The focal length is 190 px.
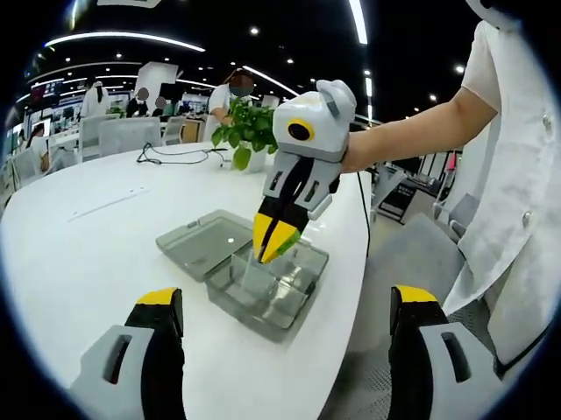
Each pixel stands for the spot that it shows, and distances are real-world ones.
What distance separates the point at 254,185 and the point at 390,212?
8.922ft

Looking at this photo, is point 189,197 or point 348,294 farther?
point 189,197

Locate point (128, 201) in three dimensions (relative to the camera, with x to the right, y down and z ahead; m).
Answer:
(-0.396, -0.018, 0.345)

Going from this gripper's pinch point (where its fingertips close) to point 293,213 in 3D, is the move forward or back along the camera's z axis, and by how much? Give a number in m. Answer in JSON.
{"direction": "forward", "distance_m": 0.068}

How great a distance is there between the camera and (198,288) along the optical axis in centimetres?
22.1

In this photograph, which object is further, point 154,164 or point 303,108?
point 154,164

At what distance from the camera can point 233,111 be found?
661 millimetres

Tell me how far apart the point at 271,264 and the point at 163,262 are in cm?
18.1

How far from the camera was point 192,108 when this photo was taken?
4.251m

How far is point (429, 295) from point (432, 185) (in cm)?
316.7

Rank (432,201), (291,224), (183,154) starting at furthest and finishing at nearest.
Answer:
1. (432,201)
2. (183,154)
3. (291,224)

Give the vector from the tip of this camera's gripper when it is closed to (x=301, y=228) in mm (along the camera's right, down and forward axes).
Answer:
(14, -39, 67)

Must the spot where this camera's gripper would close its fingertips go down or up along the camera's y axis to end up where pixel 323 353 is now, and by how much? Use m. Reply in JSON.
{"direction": "down", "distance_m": 0.119}

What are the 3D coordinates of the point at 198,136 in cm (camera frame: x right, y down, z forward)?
(-223.1, -187.6, 418.2)

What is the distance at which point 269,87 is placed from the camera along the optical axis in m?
4.707

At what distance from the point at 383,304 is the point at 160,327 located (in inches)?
11.91

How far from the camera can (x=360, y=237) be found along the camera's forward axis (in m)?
0.457

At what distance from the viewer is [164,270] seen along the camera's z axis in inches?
8.83

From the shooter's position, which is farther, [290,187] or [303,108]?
[290,187]

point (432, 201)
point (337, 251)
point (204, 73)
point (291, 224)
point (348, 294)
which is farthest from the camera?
point (204, 73)

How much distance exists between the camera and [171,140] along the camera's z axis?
228.4 cm

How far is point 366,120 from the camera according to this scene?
4.647 meters

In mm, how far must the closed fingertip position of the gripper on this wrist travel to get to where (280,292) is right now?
148

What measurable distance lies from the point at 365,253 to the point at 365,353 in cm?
25.2

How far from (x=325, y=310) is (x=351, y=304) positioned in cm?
5.0

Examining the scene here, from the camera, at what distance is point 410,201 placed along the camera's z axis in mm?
2370

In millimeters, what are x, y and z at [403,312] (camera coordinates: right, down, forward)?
(61, 53, 69)
